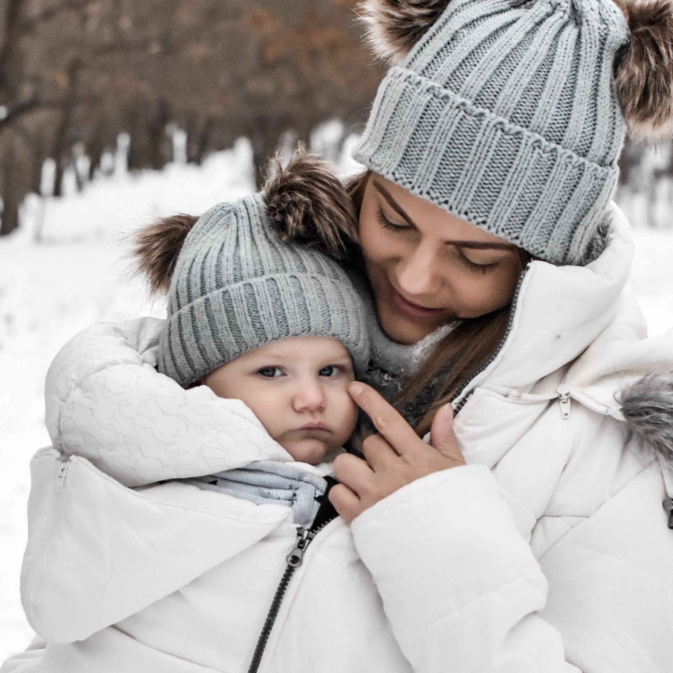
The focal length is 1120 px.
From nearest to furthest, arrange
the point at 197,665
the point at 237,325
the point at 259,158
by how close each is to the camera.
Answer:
the point at 197,665 → the point at 237,325 → the point at 259,158

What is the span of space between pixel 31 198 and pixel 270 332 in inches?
1067

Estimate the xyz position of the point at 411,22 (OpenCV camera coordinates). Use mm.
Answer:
(120, -495, 1802)

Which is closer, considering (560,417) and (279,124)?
(560,417)

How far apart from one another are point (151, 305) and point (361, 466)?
773 mm

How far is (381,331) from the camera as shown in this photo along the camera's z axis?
1.83 m

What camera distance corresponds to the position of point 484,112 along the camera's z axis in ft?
5.41

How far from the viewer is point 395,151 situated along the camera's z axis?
172 centimetres

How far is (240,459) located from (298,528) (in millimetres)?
129

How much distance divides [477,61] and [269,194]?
0.39 metres

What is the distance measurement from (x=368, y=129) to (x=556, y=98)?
1.07 ft

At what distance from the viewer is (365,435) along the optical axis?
69.4 inches

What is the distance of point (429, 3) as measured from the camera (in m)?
1.78

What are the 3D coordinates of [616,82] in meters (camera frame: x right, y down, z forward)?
(0.42, -0.38, 1.67)

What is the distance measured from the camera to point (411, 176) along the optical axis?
1.70m

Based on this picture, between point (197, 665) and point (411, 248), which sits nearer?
point (197, 665)

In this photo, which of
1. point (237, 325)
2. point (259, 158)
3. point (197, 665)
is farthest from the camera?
point (259, 158)

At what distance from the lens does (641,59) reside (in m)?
1.64

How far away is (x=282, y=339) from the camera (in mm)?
1706

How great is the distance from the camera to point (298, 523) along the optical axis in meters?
1.50

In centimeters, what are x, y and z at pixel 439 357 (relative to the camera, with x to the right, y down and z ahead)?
(16, 3, 172)

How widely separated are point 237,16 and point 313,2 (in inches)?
243

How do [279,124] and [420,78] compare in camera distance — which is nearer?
[420,78]
